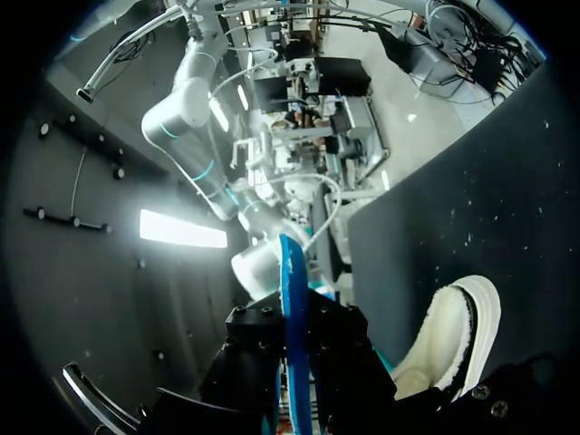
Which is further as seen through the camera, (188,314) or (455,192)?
(188,314)

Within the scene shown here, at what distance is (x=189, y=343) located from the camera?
2642 mm

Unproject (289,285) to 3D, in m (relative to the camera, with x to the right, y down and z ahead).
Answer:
(-0.003, 0.031, 0.089)

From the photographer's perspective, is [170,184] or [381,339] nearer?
[381,339]

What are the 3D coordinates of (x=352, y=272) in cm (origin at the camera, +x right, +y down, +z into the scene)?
(21.0, 18.1, 66.4)

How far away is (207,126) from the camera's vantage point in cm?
43.4

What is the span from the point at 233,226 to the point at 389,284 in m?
4.922

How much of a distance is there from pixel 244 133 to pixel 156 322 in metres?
5.058

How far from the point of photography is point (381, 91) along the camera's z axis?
1365 mm

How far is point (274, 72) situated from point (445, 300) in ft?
19.007

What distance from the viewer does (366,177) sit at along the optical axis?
222.3 cm

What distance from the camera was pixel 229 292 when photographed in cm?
471.4

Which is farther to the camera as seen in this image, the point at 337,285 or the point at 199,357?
the point at 199,357

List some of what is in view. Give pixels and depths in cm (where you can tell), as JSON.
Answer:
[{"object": "insole", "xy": [292, 317], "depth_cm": 7.9}, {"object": "sneaker", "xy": [453, 335]}]

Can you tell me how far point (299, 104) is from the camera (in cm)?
200.5

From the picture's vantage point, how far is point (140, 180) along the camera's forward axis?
1.967 metres

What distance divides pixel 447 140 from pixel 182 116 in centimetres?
125.3

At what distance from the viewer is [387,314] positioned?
1.197 ft
